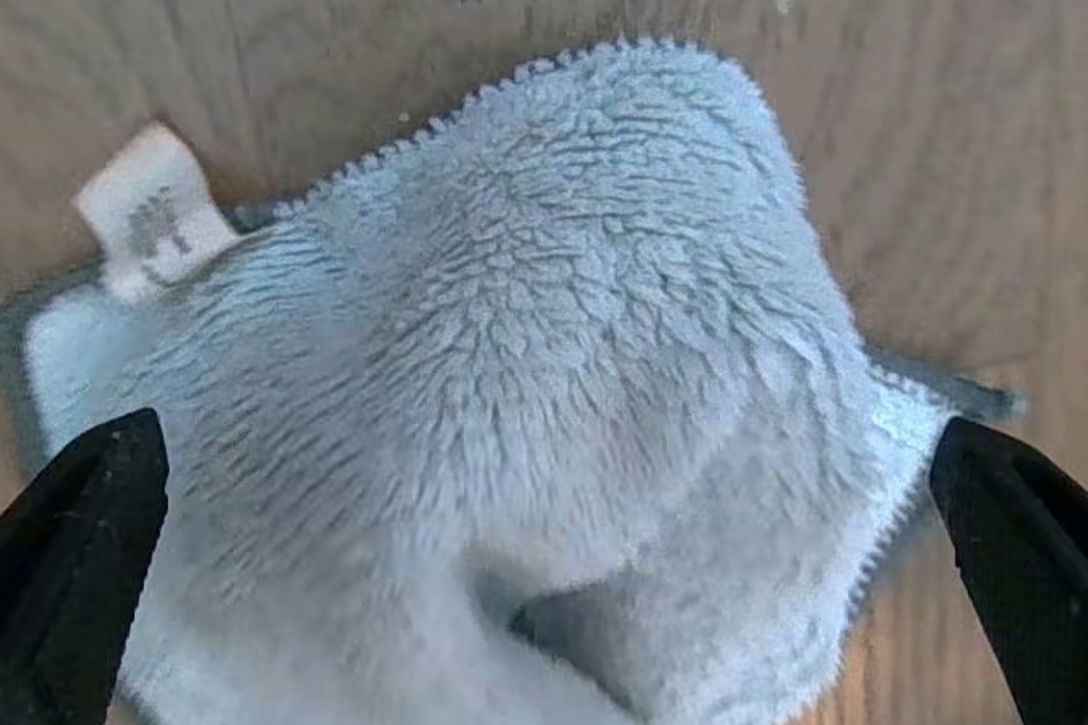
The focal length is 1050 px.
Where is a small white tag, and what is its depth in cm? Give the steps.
Location: (154, 212)
Endpoints: (114, 158), (182, 276)
Apparent size = sqrt((182 - 114)**2 + (276 - 158)**2) = 136 px
Real size ~ 1.9 cm
Depth = focal length * real size / apparent size = 1050 * 1.9 / 136 = 14.7 cm
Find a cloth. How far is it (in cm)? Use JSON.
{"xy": [496, 442], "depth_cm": 13.7}
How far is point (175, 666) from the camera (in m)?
0.151
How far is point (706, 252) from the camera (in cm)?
13.1
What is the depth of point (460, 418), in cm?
13.8
